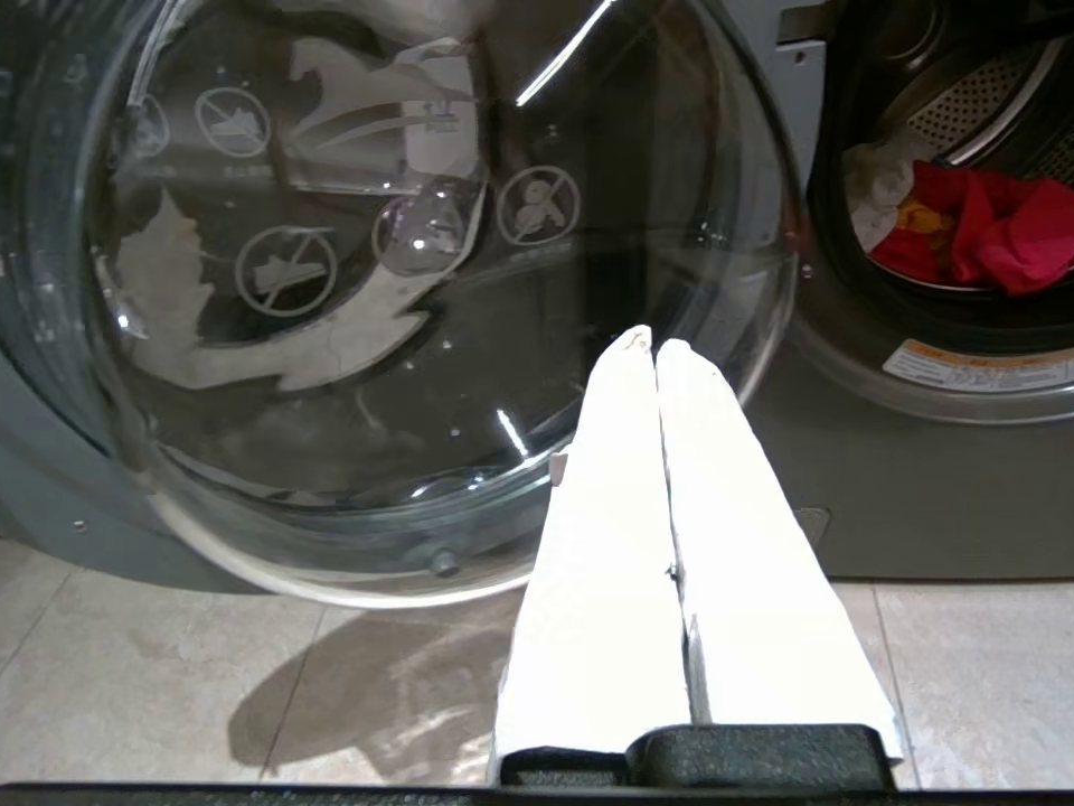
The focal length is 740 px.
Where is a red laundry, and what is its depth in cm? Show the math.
Location: (1030, 231)
Endpoints: (982, 284), (1001, 174)
Size in pixels = √((1001 − 982)² + (284 − 174)²) = 112 px
Real size ≈ 11.2 cm
Distance = focal length × real size / size in pixels = 740 × 11.2 / 112 = 74.0 cm
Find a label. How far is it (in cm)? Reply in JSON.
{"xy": [926, 365], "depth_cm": 69.0}
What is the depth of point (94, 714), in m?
0.792
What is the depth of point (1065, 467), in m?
0.742
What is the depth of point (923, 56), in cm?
97.6
